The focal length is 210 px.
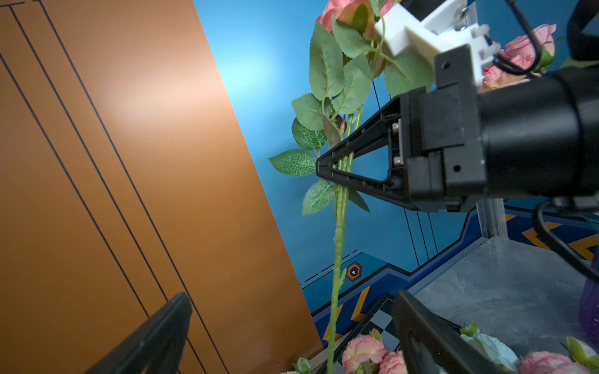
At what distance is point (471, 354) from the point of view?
62mm

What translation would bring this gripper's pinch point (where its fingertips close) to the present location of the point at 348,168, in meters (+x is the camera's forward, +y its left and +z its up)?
(0.077, -0.045, 0.062)

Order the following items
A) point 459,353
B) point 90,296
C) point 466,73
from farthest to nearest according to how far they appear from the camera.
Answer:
1. point 90,296
2. point 466,73
3. point 459,353

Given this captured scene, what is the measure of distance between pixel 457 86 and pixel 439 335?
0.093 metres

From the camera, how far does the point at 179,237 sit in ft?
1.257

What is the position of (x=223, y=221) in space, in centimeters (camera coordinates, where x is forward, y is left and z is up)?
(40.5, 13.6, -6.9)

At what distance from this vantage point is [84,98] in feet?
1.060

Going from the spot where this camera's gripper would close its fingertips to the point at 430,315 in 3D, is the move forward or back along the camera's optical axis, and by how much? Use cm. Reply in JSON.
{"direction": "back", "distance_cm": 1.7}

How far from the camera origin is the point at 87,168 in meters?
0.332

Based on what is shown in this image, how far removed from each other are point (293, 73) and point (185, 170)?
0.273 m

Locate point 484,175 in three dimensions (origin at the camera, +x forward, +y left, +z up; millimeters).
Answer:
(81, -74, 3)

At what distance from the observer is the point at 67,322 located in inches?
13.44

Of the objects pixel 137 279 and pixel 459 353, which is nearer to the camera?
pixel 459 353

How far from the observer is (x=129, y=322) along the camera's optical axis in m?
0.369

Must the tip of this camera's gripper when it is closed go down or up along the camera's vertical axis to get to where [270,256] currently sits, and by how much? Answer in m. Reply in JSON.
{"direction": "down", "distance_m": 0.095}

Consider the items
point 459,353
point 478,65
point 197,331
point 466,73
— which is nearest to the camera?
point 459,353

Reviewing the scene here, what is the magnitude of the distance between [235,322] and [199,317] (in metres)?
0.070

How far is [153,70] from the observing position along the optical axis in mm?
348

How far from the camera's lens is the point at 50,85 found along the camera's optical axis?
12.19 inches

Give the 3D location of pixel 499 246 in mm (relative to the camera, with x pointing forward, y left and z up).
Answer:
(566, -560, -160)

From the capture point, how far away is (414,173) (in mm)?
101

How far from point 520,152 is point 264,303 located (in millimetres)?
464

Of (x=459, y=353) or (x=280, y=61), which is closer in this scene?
(x=459, y=353)

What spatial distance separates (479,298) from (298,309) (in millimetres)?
399

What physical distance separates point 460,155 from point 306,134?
0.118m

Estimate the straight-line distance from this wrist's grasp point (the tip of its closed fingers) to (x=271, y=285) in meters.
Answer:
0.388

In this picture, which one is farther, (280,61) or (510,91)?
(280,61)
